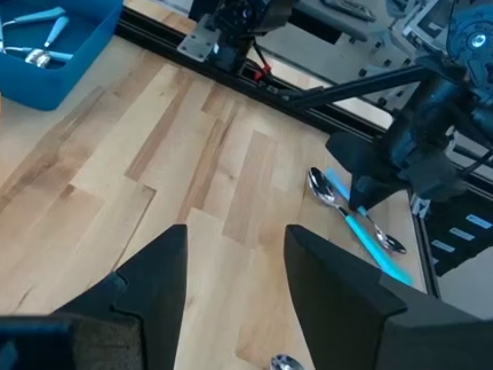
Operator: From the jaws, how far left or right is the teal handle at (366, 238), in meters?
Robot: right: 0.203 m
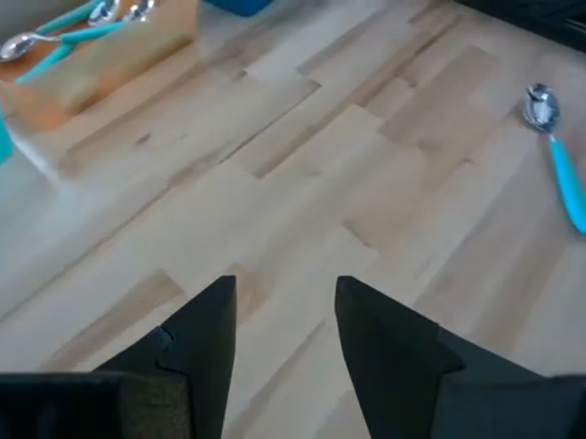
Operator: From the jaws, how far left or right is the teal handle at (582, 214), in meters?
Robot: right: 0.290 m
